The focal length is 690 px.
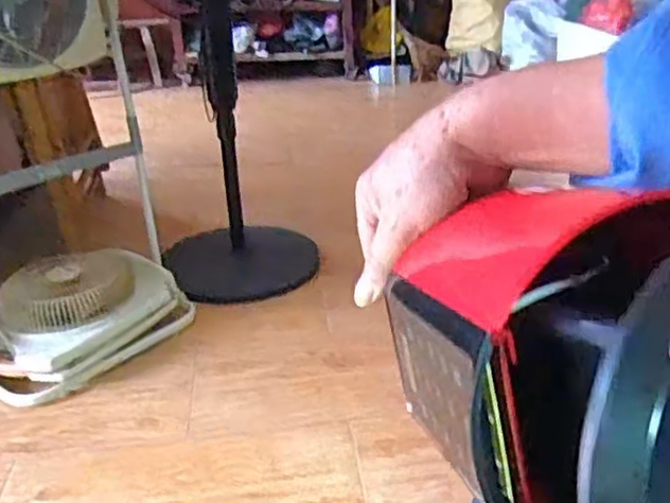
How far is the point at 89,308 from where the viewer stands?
1505mm

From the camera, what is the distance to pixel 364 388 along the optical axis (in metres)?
1.41

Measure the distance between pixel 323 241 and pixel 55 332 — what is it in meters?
0.90

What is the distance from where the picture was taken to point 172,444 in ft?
4.25

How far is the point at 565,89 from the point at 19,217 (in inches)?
72.01

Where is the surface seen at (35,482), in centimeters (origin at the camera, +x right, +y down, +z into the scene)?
(-51.1, 39.5, 121.3)

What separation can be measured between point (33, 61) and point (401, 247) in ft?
3.59

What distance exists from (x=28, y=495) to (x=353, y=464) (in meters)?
0.55

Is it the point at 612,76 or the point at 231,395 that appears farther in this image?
the point at 231,395

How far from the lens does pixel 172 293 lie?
1.63 m

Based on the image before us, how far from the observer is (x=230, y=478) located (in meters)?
1.21

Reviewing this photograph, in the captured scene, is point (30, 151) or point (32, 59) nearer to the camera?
point (32, 59)

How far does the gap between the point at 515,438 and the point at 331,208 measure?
2.03 m

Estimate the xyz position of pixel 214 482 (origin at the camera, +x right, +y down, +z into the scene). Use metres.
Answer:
(-0.205, 0.394, 1.195)

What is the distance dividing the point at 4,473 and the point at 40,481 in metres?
0.07

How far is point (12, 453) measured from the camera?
50.27 inches

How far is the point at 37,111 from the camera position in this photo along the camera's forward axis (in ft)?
5.78

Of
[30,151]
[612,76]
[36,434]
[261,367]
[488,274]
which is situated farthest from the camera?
[30,151]

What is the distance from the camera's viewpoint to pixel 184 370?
1.49 m

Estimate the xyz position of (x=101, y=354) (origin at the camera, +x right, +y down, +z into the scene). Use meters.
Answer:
(-0.490, 0.217, 1.482)

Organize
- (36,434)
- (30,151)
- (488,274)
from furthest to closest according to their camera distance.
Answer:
(30,151) > (36,434) > (488,274)

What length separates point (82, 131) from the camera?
6.166 ft

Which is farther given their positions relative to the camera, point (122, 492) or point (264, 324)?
point (264, 324)
